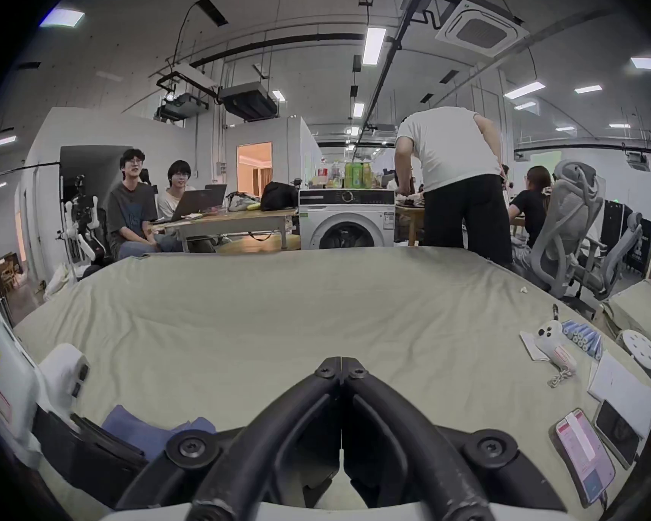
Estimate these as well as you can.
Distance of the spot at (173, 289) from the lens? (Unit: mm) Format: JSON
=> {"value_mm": 575}
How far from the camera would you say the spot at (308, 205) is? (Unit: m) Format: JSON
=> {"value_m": 1.253}
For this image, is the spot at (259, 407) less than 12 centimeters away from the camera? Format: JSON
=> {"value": false}
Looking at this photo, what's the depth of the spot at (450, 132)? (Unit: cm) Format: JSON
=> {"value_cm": 86.8}
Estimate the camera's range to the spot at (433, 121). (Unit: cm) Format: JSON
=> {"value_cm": 92.3}
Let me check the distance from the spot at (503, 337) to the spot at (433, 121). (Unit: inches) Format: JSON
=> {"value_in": 44.5}
